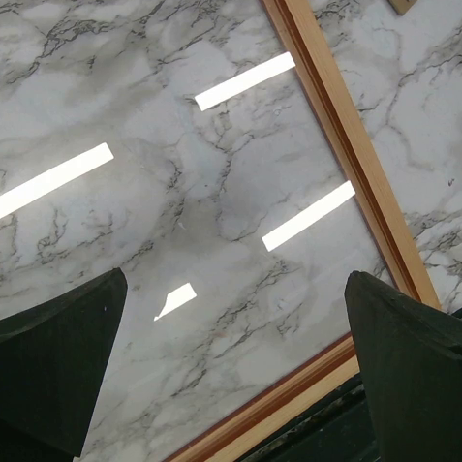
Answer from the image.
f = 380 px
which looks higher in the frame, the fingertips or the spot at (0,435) the fingertips
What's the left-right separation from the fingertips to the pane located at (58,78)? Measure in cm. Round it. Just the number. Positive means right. -11
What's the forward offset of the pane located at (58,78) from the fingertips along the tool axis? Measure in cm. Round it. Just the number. 13
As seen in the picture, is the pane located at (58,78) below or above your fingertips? above
